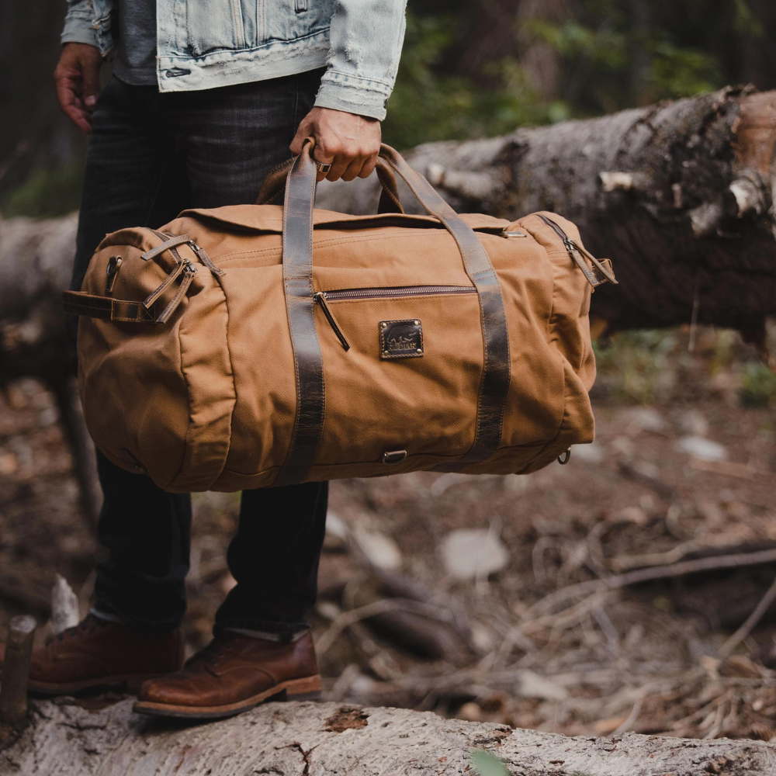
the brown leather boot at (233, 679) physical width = 0.11 meters
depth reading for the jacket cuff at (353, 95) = 1.46 meters
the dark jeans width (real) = 0.45 meters
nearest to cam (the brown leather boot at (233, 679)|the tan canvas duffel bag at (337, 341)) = The tan canvas duffel bag
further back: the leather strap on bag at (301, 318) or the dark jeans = The dark jeans
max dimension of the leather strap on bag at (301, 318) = 0.40 meters
